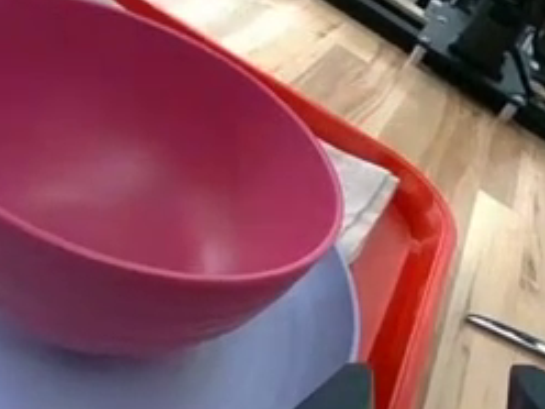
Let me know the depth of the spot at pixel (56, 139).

31.1 centimeters

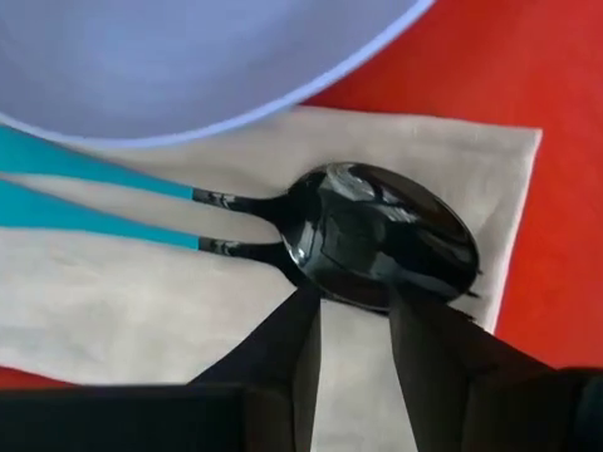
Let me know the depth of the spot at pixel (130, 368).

15.6 centimeters

